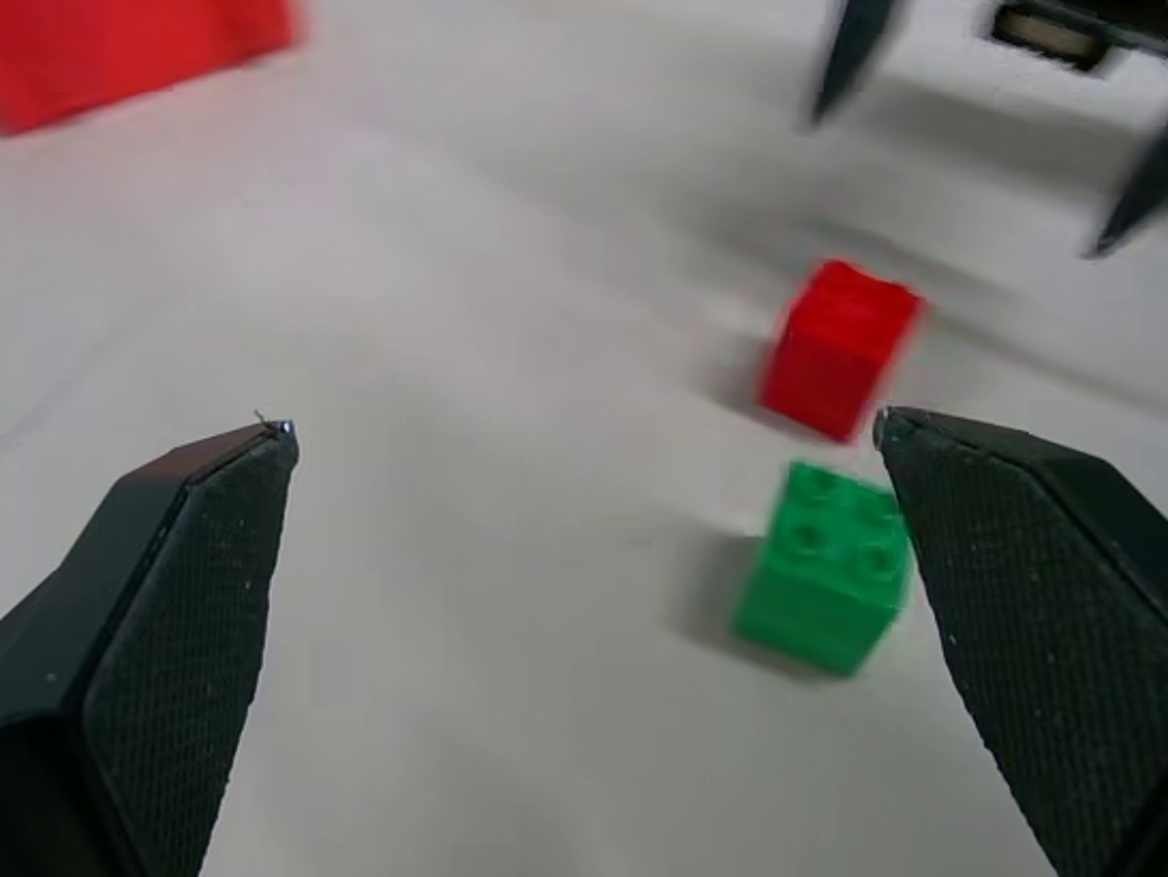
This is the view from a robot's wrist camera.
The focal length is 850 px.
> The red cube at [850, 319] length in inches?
Approximately 1.8 inches.
